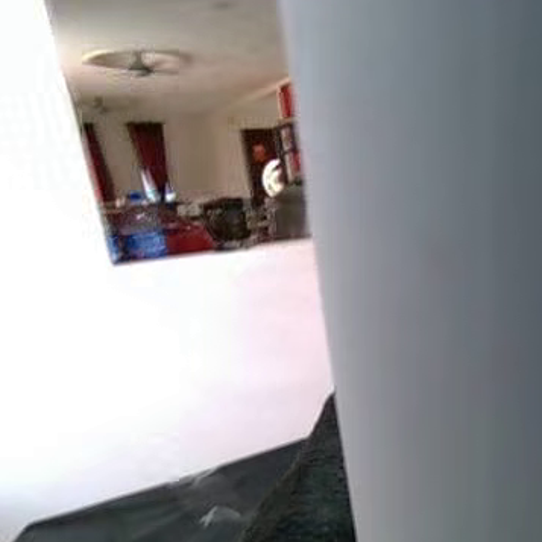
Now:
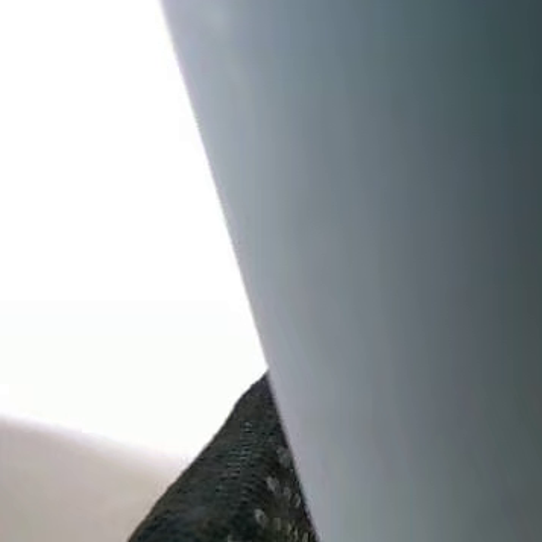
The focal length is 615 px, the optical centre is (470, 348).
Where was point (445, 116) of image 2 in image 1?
out of view
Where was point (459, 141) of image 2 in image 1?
out of view
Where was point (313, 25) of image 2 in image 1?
out of view
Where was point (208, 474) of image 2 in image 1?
on the gripper
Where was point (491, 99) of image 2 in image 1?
out of view
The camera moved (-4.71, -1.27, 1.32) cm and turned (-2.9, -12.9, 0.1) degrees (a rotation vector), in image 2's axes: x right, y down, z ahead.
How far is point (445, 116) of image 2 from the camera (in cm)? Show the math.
In image 1: out of view, so can't triangulate
Depth ≈ 4.0 cm
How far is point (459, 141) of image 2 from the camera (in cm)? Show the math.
In image 1: out of view, so can't triangulate
Depth ≈ 4.1 cm
